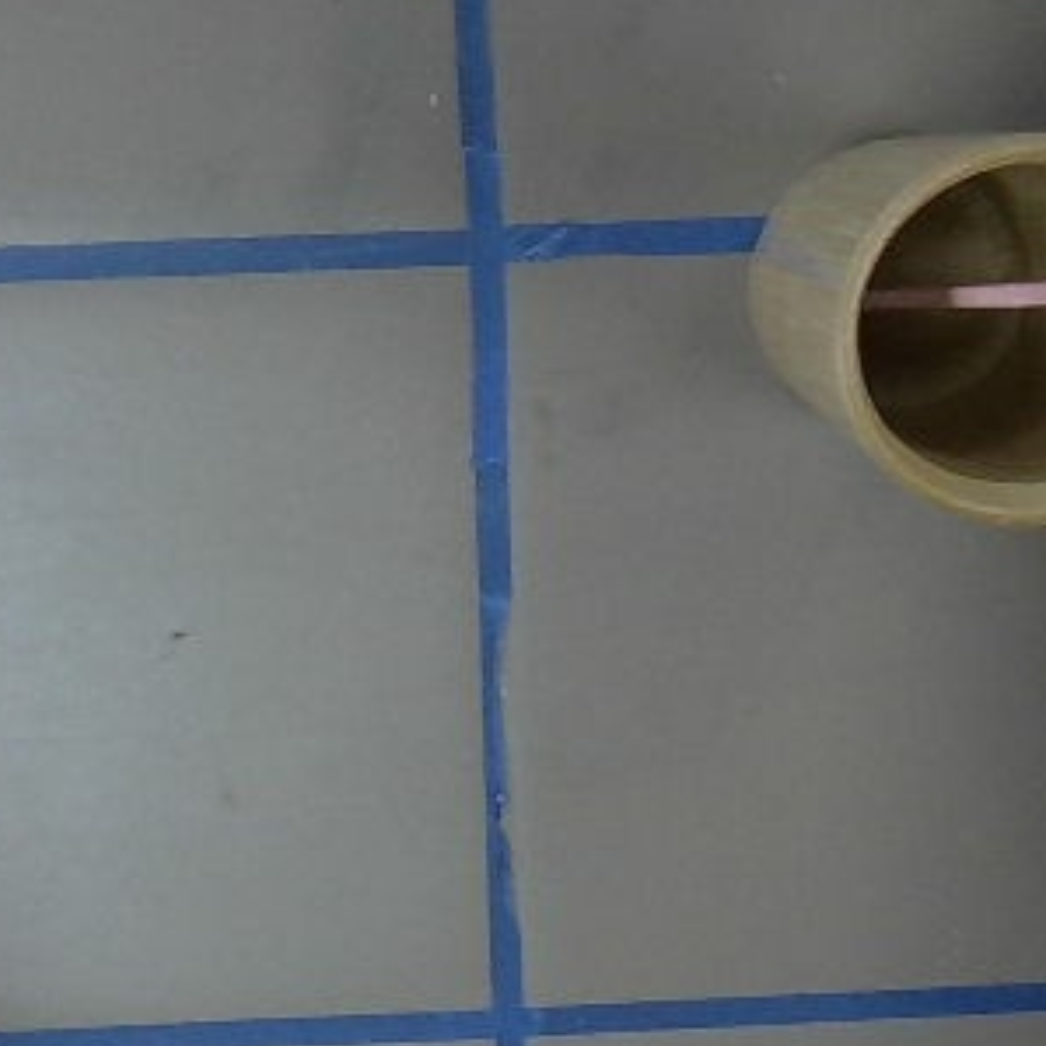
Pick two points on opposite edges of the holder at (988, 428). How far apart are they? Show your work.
Real span ≈ 8.1 cm
Opposite edges: (988, 134), (988, 519)
Span in pixels = 519 - 134 = 385 px
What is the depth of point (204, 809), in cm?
48.9
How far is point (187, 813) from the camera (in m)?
0.489
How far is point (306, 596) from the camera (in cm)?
47.6
